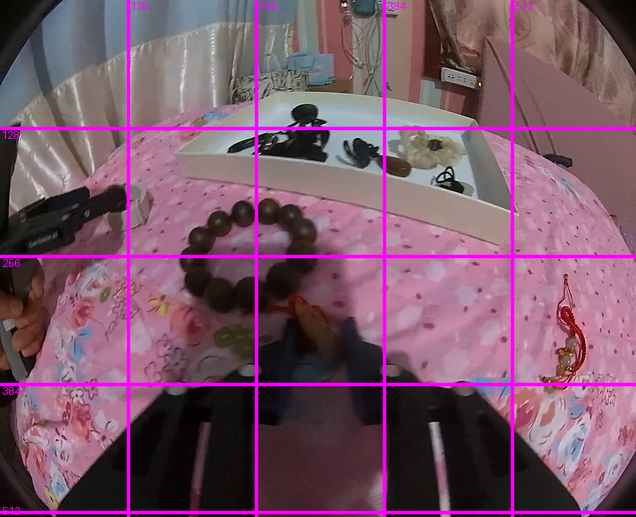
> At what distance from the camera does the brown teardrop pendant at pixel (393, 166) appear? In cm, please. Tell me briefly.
Roughly 21.5 cm from the viewpoint.
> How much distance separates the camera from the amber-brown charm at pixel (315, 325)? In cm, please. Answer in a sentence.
I'd estimate 11.5 cm.
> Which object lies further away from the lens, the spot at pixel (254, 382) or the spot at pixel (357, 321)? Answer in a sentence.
I'd go with the spot at pixel (357, 321).
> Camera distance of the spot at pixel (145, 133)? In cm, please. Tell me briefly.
Roughly 39.6 cm from the viewpoint.
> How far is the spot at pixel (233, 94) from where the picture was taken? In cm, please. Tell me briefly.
Depth: 61.1 cm.
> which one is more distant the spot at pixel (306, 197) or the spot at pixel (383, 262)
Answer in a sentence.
The spot at pixel (306, 197) is the farther one.
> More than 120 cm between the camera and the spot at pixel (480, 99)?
No.
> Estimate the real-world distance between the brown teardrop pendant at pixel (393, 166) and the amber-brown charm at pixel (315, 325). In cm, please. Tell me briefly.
Around 17.4 cm.
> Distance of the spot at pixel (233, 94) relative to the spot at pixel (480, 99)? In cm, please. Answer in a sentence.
That's roughly 85.9 cm.
